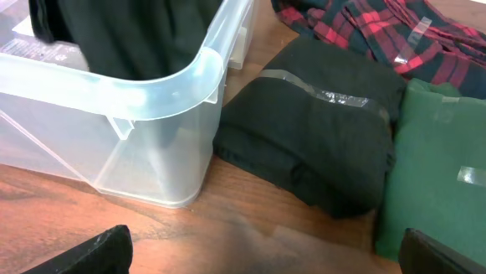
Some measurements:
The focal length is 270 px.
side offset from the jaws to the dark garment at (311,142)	Right 3.3 centimetres.
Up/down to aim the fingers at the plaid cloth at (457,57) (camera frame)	Up.
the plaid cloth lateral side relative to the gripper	Right.
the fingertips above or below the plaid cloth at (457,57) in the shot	Below.
